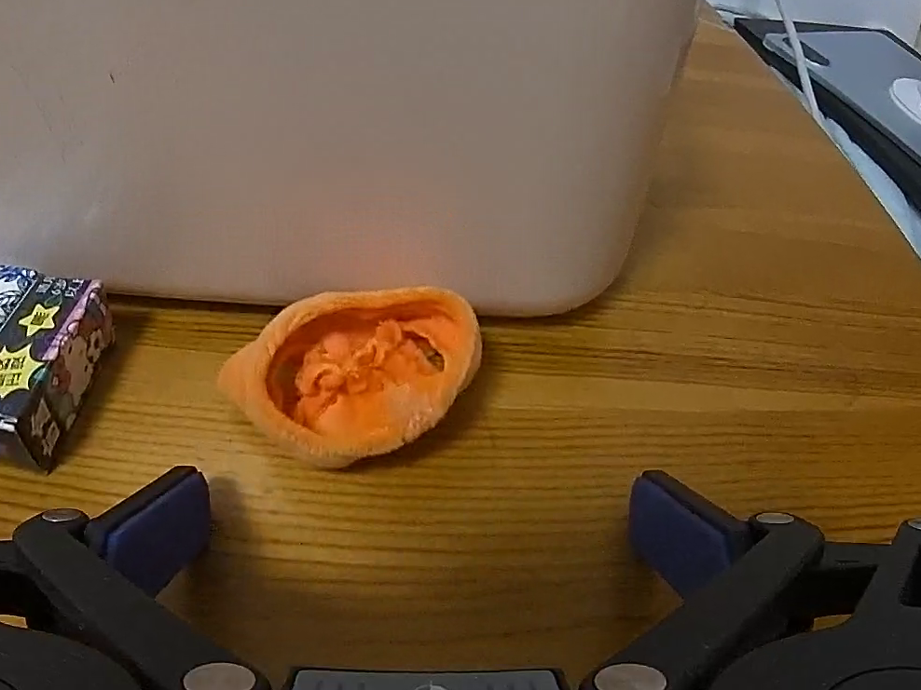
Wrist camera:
[INFO] the orange cloth aperture needed: 5 centimeters.
[INFO] the orange cloth depth (from camera): 17 centimeters.
